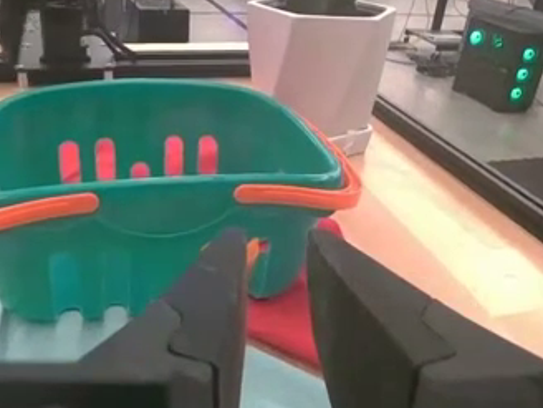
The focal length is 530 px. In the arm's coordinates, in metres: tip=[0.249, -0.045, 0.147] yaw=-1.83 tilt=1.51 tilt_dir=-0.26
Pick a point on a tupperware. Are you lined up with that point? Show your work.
Tupperware: at (134, 203)
Spot straight below the gripper: below the image
Error right in the image: about -0.053 m
Error up in the image: about 0.143 m
Image right, in the arm's axes = (cos(yaw), sin(yaw)) = (cos(-1.83), sin(-1.83)) = (-0.256, -0.967)
Image up, in the arm's axes = (-sin(yaw), cos(yaw)) = (0.967, -0.256)
Move = error right * image right + error up * image up = -0.053 * (-0.256, -0.967) + 0.143 * (0.967, -0.256) = (0.152, 0.015) m
Target = tip + move = (0.249, -0.045) + (0.152, 0.015) = (0.401, -0.030) m
Distance to move = sqrt(0.152^2 + 0.015^2) = 0.153 m
Lined up (within 0.02 m)? 0.153 >= 0.02, so no
